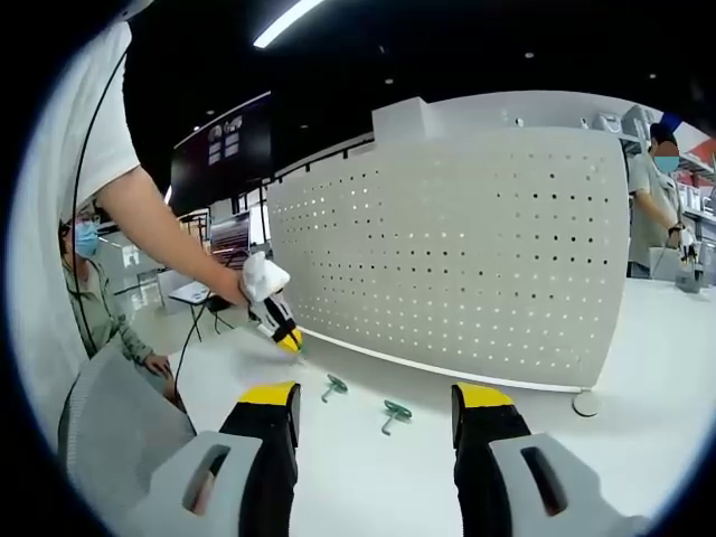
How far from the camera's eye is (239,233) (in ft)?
2.594

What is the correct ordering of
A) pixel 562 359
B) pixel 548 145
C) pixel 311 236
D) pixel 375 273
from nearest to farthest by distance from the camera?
pixel 548 145 → pixel 562 359 → pixel 375 273 → pixel 311 236

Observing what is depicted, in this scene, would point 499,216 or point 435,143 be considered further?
point 435,143

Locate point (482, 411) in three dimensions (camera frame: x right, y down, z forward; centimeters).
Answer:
(4.4, 5.4, 7.5)

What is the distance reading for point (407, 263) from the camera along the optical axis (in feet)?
1.188

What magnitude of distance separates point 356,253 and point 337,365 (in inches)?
8.47

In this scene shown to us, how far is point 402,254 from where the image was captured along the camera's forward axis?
0.363m

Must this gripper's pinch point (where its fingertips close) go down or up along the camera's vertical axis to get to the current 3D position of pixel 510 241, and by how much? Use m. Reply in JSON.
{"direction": "up", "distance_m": 0.099}

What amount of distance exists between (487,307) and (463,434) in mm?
271

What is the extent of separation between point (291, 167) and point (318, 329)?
4745mm

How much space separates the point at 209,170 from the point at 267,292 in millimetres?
685

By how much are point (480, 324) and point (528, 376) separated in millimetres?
122

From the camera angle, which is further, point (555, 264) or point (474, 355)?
point (474, 355)

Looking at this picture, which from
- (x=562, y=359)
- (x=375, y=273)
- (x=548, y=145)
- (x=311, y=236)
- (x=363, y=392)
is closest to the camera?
(x=548, y=145)

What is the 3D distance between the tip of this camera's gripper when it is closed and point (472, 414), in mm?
60

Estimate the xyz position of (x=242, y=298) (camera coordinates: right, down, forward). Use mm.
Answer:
(-235, 42, 383)

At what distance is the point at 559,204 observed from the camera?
0.697ft

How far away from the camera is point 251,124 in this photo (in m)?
0.609

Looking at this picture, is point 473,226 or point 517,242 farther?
point 473,226

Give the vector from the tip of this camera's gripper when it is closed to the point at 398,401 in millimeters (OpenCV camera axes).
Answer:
(29, 133, 189)

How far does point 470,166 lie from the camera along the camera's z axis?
10.59 inches

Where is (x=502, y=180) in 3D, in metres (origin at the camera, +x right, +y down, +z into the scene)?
(0.165, -0.120, 0.250)

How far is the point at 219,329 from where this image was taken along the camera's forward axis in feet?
2.018

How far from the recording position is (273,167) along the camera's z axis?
0.644 meters

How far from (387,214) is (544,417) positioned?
1.269 ft

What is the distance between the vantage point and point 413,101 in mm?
2347

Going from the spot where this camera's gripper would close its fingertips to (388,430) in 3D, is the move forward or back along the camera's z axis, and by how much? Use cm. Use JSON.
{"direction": "forward", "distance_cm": 13.4}
